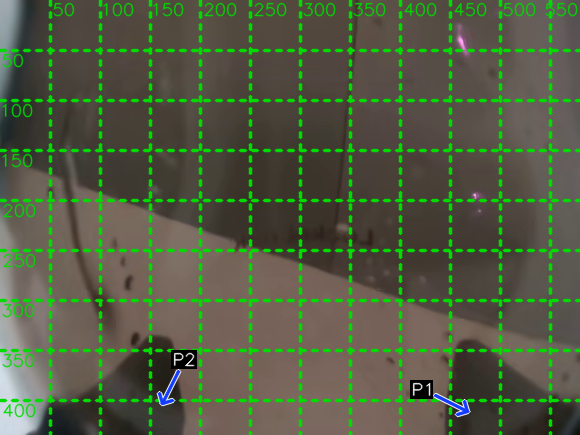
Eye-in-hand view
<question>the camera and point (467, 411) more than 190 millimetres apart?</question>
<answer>Nope</answer>
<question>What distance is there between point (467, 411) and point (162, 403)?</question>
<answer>58 millimetres</answer>
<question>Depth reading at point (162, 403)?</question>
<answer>110 millimetres</answer>
